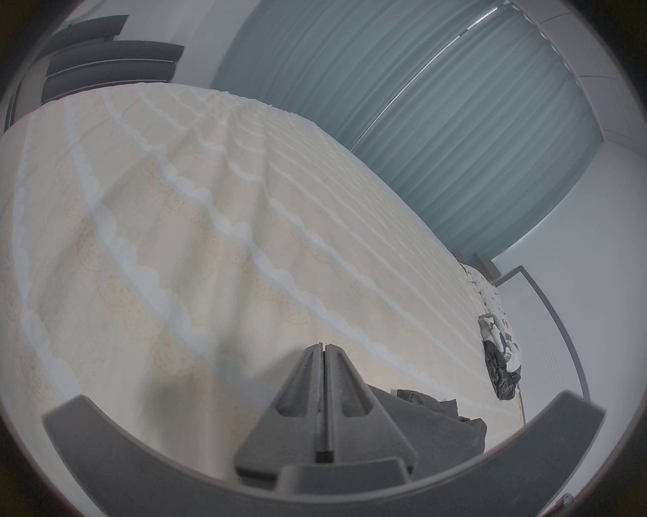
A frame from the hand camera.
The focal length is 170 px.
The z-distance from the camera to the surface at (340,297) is 17 centimetres.
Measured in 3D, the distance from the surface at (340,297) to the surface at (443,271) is 59 centimetres.
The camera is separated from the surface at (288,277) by 14 centimetres.
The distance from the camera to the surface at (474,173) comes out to 104 centimetres.
